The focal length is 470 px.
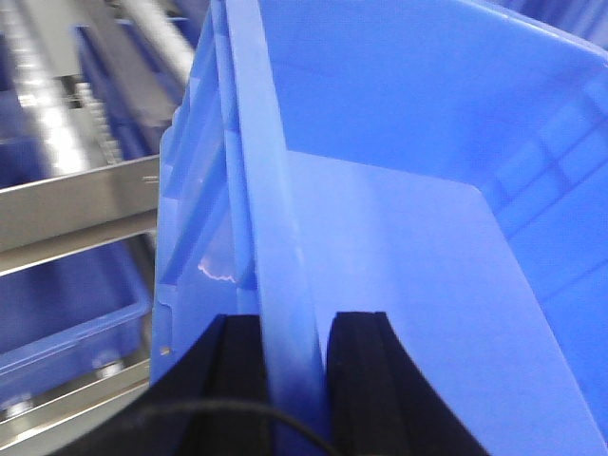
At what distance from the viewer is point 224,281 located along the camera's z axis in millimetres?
168

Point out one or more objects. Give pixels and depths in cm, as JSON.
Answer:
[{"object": "blue bin", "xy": [399, 238], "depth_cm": 37.9}]

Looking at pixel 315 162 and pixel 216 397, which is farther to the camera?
pixel 315 162

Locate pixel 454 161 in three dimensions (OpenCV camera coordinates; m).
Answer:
(0.143, -0.040, 0.417)

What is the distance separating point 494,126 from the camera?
386mm

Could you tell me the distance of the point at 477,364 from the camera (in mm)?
349

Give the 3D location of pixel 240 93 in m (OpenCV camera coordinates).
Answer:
(-0.015, -0.033, 0.137)

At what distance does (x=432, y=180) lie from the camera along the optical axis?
0.43m

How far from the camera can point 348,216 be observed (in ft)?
1.21

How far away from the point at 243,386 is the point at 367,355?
0.02 metres

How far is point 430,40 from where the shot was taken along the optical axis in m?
0.31

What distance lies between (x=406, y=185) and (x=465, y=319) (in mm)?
121

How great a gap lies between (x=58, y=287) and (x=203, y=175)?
2.542 feet

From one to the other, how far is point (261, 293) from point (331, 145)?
0.925 ft

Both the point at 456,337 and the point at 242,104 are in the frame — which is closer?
the point at 242,104

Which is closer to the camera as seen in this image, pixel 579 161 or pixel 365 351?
pixel 365 351

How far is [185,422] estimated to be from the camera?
0.230 feet

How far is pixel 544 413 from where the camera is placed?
34.6cm
